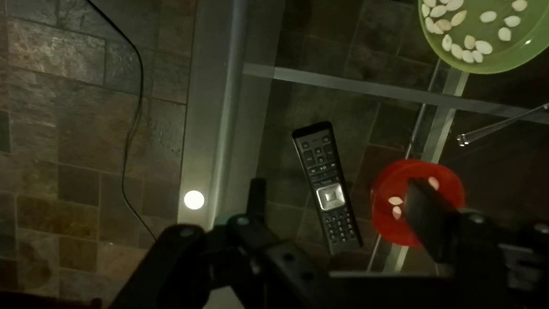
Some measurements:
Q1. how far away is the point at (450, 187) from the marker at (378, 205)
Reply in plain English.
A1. I don't see any marker in this image.

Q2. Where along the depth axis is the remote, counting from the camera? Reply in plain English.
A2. The range from the camera to the remote is 45 cm.

